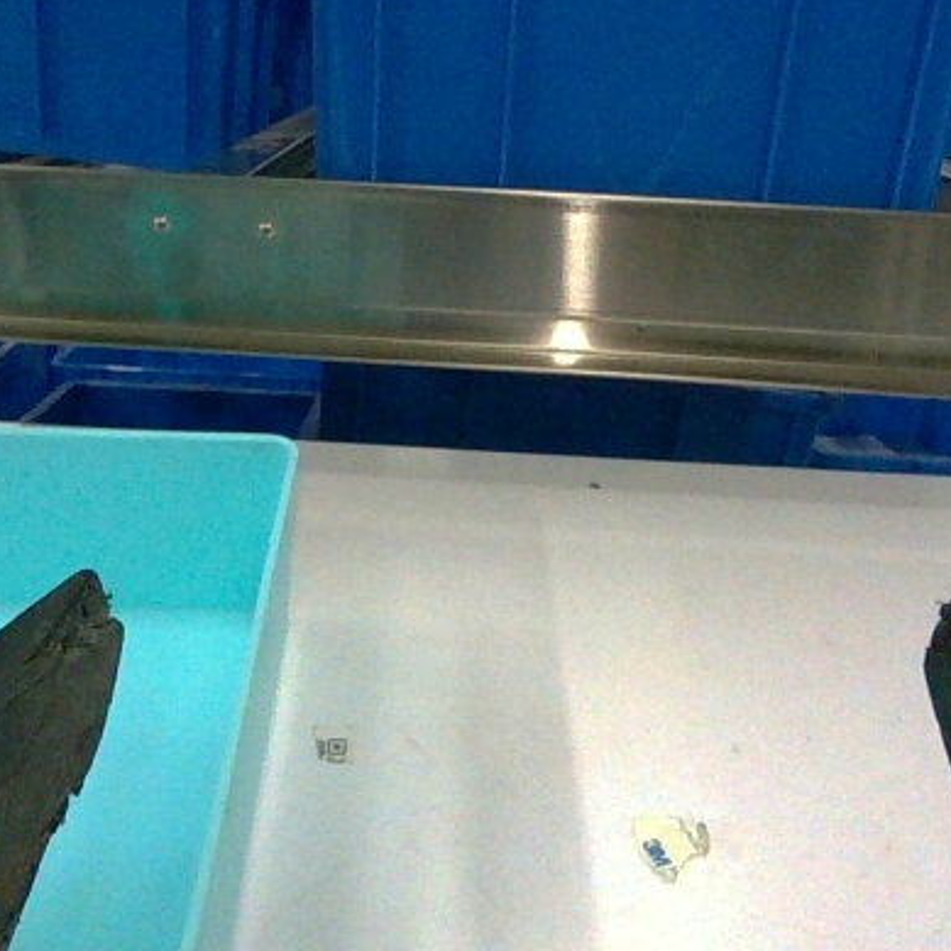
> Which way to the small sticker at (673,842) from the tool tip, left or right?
Right
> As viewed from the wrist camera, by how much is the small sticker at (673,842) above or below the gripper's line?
Down by 10.6 in
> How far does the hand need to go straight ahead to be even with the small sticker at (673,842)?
Approx. 6.4 in
